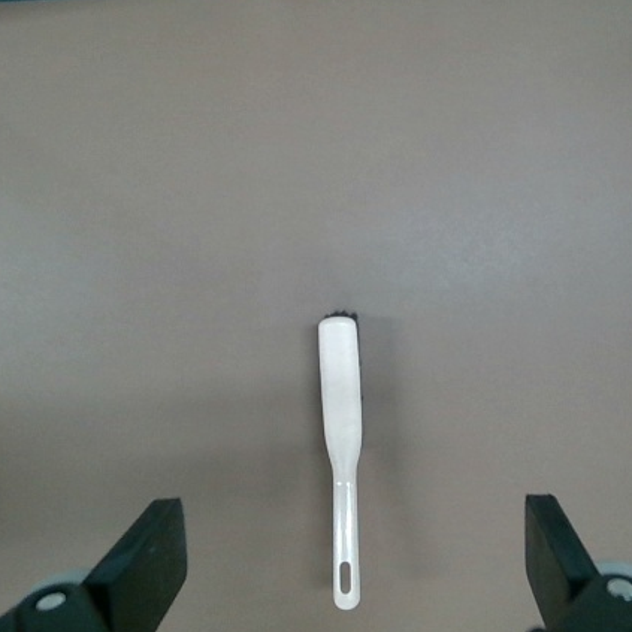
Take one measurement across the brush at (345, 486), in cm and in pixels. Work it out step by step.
True size ≈ 28.3 cm
Edges: (337, 312), (351, 608)
Size in pixels = √((351 − 337)² + (608 − 312)²) = 296 px
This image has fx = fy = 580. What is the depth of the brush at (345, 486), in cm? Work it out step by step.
Distance = focal length × true size ÷ size in pixels = 580 × 28.3 ÷ 296 = 55.5 cm
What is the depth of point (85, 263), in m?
0.622
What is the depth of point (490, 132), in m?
0.625
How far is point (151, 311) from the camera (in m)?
0.622
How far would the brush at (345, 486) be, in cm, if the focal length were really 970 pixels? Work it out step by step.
Distance = focal length × true size ÷ size in pixels = 970 × 28.3 ÷ 296 = 92.7 cm
